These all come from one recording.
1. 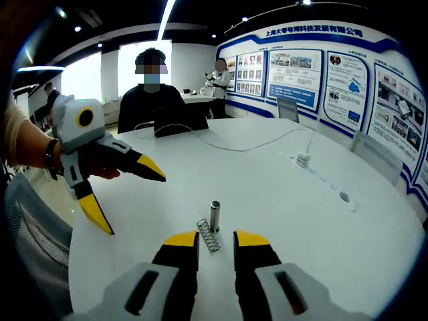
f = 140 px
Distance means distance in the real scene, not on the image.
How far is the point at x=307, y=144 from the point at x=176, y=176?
Just about 0.569 meters.

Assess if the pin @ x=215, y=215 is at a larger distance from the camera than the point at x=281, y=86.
No.

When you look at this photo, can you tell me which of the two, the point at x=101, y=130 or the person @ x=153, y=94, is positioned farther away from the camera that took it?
The person @ x=153, y=94 is deeper.

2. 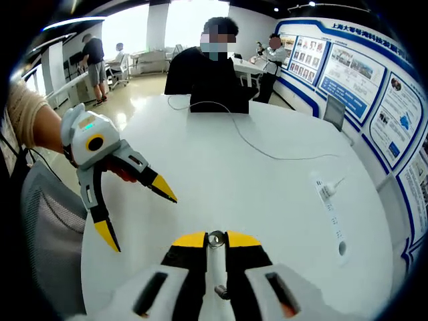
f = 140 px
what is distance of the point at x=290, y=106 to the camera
The camera is 2.789 meters from the point at x=290, y=106.

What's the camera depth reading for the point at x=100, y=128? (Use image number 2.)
I'd estimate 0.122 meters.

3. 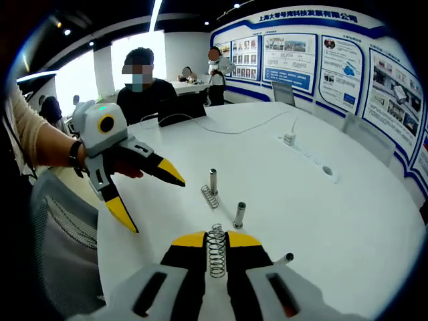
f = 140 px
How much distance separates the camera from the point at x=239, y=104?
Around 0.836 meters.

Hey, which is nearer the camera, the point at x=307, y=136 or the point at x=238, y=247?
The closer one is the point at x=238, y=247.

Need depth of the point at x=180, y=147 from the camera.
I'd estimate 0.419 meters.

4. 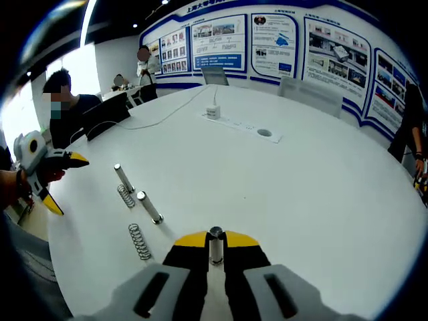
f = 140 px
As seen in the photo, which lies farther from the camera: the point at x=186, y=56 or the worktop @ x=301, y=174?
The point at x=186, y=56, I'd say.

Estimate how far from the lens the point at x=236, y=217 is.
About 0.182 meters.

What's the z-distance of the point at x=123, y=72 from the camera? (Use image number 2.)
Close to 2.271 meters.

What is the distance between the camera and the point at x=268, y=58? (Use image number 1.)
Roughly 2.077 meters.

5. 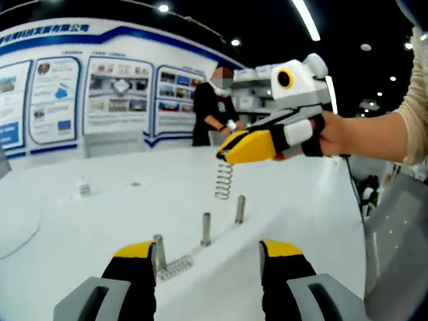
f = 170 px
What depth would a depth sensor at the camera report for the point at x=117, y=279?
0.053 meters or so.

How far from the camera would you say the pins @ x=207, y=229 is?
Its depth is about 0.232 meters.

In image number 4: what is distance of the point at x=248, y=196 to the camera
0.207 meters, roughly.

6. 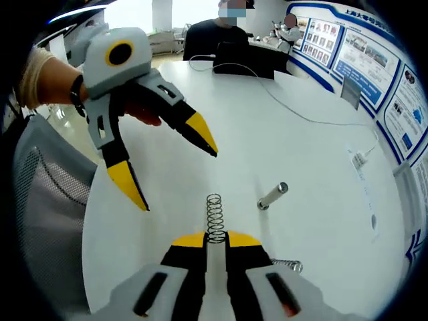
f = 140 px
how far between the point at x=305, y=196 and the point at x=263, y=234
About 0.096 meters, straight-line.

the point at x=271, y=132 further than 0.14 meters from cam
Yes.

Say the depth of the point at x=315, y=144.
It's 0.254 meters away.

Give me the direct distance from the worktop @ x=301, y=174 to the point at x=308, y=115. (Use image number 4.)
My estimate is 0.460 meters.

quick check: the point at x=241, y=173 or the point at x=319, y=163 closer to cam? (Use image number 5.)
The point at x=241, y=173 is closest.

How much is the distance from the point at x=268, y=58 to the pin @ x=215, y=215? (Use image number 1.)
The distance is about 3.078 meters.

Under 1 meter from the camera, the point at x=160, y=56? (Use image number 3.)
No.

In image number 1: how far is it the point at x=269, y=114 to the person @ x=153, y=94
Estimated: 2.526 meters.

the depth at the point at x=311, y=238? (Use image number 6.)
0.149 meters or so.

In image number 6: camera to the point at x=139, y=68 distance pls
Its depth is about 0.107 meters.

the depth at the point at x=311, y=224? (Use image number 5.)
Roughly 0.297 meters.

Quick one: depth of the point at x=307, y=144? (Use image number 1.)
Close to 0.540 meters.

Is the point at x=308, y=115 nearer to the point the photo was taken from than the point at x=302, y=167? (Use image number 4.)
No.

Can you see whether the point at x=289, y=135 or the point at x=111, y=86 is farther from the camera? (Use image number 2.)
Looks like the point at x=111, y=86.

